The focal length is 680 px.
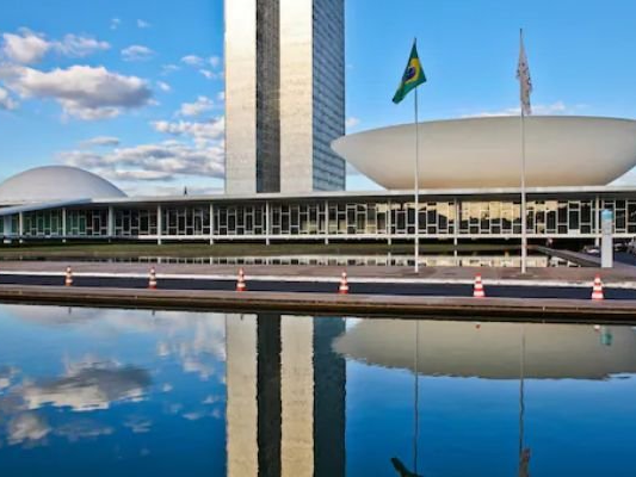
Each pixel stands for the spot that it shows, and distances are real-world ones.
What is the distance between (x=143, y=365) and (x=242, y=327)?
4103 mm

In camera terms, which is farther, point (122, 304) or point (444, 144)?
point (444, 144)

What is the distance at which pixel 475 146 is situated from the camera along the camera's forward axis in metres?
60.4

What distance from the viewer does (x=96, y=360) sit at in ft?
38.5

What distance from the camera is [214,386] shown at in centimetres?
1018

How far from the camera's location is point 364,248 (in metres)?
55.5

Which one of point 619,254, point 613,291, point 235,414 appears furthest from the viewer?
point 619,254

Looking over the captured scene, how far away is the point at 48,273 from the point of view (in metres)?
27.8

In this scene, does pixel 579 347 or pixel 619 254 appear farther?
pixel 619 254

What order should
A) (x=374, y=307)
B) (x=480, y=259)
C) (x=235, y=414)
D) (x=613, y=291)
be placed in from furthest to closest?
(x=480, y=259) → (x=613, y=291) → (x=374, y=307) → (x=235, y=414)

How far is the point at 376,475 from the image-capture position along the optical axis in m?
6.94

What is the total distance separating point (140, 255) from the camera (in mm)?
44419

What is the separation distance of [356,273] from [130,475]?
2041 cm

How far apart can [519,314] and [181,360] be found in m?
8.94

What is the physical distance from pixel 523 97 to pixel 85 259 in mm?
25745

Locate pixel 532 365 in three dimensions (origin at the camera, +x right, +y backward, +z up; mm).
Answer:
(3588, -11465, -2127)

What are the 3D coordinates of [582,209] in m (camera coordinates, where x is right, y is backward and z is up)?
(22.91, -59.54, 2.53)

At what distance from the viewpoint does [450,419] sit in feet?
28.4

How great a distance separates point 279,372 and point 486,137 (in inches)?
2044

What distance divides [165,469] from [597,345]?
9.40 m

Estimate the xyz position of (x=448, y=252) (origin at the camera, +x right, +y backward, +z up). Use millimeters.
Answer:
(9523, -50036, -1009)

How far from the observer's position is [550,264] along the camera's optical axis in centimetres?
3534

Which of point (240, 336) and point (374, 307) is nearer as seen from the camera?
point (240, 336)
